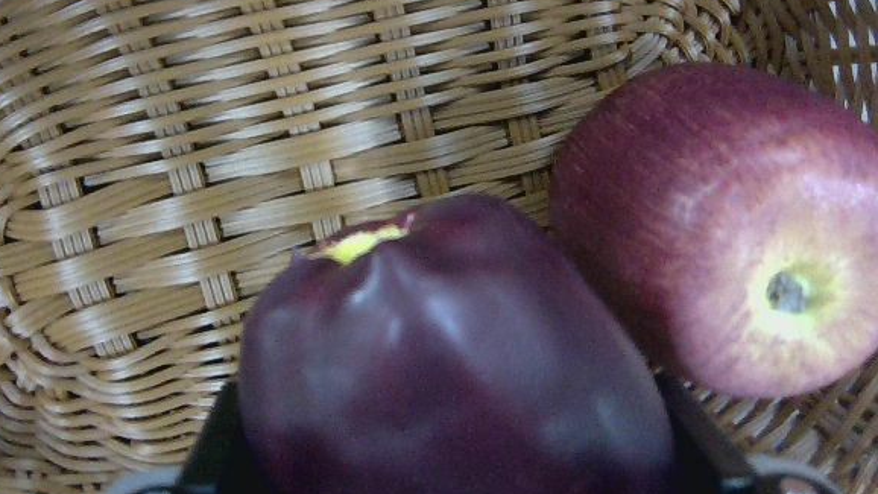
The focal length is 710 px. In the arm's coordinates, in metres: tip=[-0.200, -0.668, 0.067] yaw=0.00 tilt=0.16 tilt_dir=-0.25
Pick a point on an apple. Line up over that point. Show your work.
Apple: pixel (714, 192)
Where the gripper would land: (407, 312)
Gap right in the image ≈ 0.057 m
Gap up in the image ≈ 0.047 m
Image right, in the arm's axes = (cos(yaw), sin(yaw)) = (cos(0.00), sin(0.00)) = (1.000, 0.000)
Image up, in the arm's axes = (-sin(yaw), cos(yaw)) = (0.000, 1.000)
Move = gap right × image right + gap up × image up = 0.057 × (1.000, 0.000) + 0.047 × (0.000, 1.000) = (0.057, 0.047) m
New position = tip + move = (-0.200, -0.668) + (0.057, 0.047) = (-0.143, -0.621) m
Length of the move = √(0.057² + 0.047²) = 0.074 m
Lined up to begin with (within 0.02 m)? 0.074 ≥ 0.02, so no
